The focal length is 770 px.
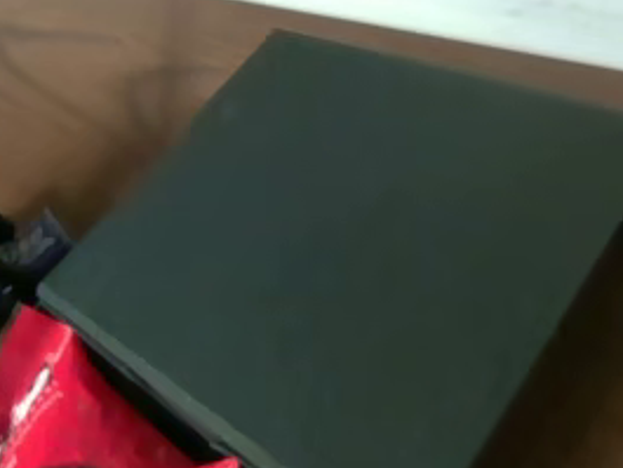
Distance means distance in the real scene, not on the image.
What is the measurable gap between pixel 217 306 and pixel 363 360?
0.214ft

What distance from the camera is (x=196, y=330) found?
0.29m

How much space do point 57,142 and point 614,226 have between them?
1.325 feet

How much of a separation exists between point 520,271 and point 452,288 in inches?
0.92

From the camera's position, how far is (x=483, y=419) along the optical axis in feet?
0.79

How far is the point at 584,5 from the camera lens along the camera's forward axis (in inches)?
16.24

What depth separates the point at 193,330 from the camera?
295 millimetres

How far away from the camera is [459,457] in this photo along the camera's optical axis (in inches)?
9.28

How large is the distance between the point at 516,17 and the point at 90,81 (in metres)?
0.32

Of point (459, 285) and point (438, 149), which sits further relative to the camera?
point (438, 149)

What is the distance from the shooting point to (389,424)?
9.78 inches

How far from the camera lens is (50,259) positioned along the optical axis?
0.44 metres

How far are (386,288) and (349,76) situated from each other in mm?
118

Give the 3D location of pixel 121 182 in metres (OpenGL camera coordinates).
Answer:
(-0.125, 0.034, -0.490)

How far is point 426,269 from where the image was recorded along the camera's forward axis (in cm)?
27.7

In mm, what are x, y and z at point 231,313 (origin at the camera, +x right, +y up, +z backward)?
(-31, -30, -294)

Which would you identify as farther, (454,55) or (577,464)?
(454,55)

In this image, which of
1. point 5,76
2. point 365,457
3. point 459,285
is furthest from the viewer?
point 5,76

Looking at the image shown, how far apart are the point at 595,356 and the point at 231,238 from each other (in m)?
0.16

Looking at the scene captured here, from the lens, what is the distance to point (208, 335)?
11.49 inches

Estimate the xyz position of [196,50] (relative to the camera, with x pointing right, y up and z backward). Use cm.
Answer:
(-8.5, 13.4, -54.8)

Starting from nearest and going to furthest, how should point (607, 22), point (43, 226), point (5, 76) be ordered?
point (607, 22), point (43, 226), point (5, 76)

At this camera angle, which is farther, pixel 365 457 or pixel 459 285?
pixel 459 285
